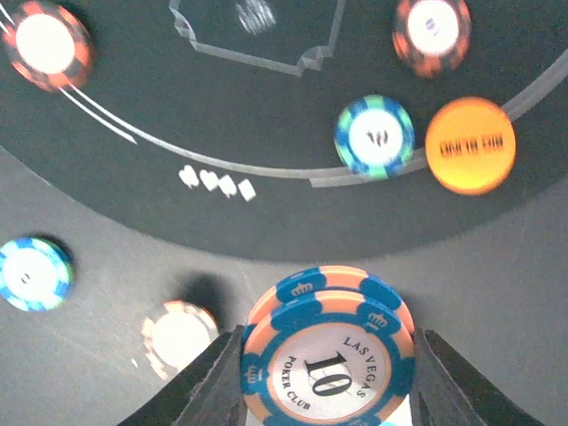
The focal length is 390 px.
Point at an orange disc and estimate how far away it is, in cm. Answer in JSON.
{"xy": [471, 142], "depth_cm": 21.1}
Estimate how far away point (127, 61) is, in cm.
20.9
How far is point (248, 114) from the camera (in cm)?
21.3
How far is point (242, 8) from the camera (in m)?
0.21
